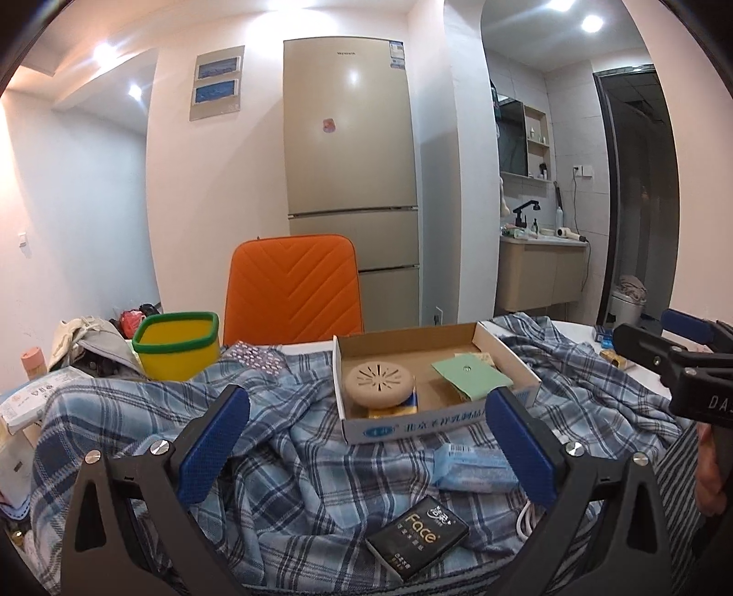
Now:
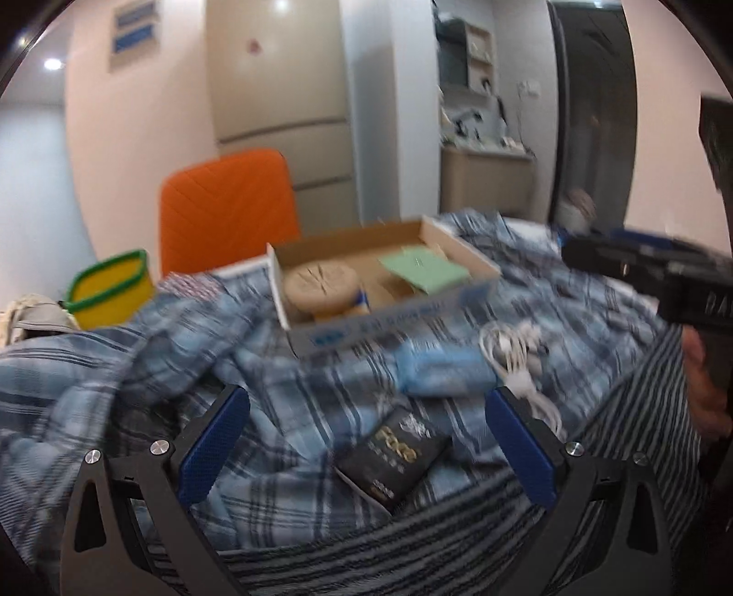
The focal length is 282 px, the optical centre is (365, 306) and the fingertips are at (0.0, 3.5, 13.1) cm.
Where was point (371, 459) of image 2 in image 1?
[397, 536]
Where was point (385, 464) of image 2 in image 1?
[408, 542]
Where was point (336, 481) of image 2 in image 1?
[363, 549]
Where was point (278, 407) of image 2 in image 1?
[324, 482]
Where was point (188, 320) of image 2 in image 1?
[251, 390]
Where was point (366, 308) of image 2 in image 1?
[415, 408]
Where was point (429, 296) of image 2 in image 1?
[472, 402]
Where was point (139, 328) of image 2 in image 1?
[205, 388]
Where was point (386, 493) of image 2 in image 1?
[403, 564]
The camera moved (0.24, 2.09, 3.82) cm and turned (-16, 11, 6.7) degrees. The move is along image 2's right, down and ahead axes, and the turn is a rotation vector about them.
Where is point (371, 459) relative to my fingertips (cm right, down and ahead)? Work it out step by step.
Same point in image 1: (397, 536)
Lens distortion: too large to triangulate
Depth ≈ 15.3 cm
Right of the camera ≈ 0.4 cm
Down from the camera ≈ 9.3 cm
From the fingertips = (right, down, depth) − fingertips = (0.4, 9.3, 15.3) − (0.0, 3.5, 13.1) = (0.4, 5.8, 2.2) cm
Between the fingers? no
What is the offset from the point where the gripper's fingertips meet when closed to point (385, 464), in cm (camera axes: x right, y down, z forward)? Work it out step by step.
Same point in image 1: (408, 542)
Lens distortion: too large to triangulate
Depth ≈ 14.9 cm
Right of the camera ≈ 1.2 cm
Down from the camera ≈ 9.4 cm
From the fingertips = (right, down, depth) − fingertips = (1.2, 9.4, 14.9) − (0.0, 3.5, 13.1) = (1.2, 5.9, 1.8) cm
Between the fingers? no
